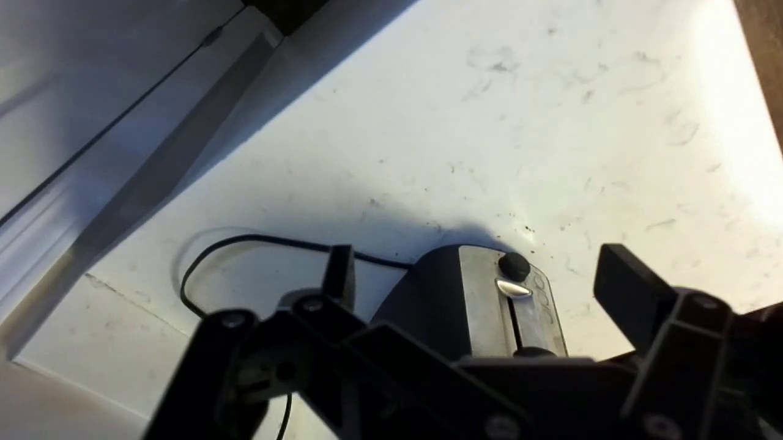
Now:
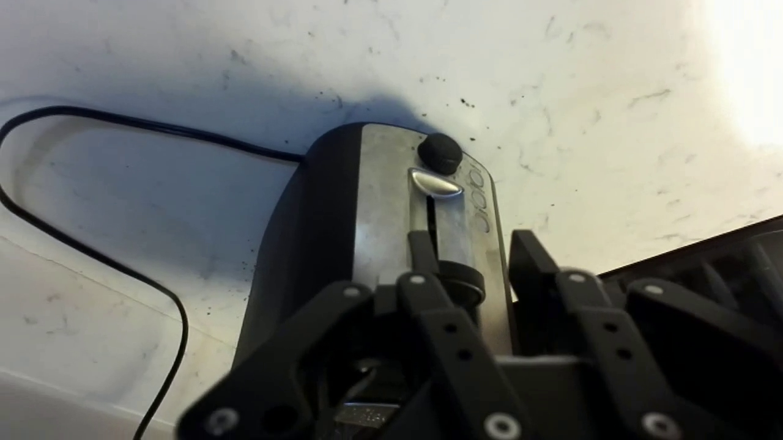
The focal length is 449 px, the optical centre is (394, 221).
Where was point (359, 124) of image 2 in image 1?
[456, 246]
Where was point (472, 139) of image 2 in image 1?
[532, 252]
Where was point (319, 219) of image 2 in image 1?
[438, 316]
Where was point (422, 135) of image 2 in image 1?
[500, 253]
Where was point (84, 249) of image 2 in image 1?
hidden
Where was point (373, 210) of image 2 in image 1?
[477, 310]
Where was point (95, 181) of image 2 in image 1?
[250, 281]
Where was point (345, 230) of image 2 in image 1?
[460, 324]
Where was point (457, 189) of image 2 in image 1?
[528, 292]
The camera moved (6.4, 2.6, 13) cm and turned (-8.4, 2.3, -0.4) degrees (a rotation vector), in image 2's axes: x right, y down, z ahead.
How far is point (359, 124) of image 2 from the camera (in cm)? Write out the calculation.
In image 1: (456, 246)
Lens distortion: small
Without the rotation = (456, 246) rotated by (8.4, -2.3, 0.4) degrees = (438, 180)
Shift in x = 438 - 359 = 79 px
Pixels from centre = 438 - 394 = 44 px
Depth = (focal length · move right - pixels from centre · move ahead) / shift = (449 · 6.4 - 44 · 13) / 79 = (2873.6 - 572) / 79 = 2301.6 / 79 = 29.1 cm
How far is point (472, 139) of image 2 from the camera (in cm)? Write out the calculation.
In image 1: (532, 252)
Lens distortion: small
Without the rotation = (532, 252) rotated by (8.4, -2.3, 0.4) degrees = (513, 187)
Shift in y = 187 - 139 = 48 px
Pixels from centre = 187 - 221 = -34 px
Depth = (focal length · move down - pixels from centre · move ahead) / shift = (449 · 2.6 - (-34) · 13) / 48 = (1167.4 - (-442)) / 48 = 1609.4 / 48 = 33.5 cm
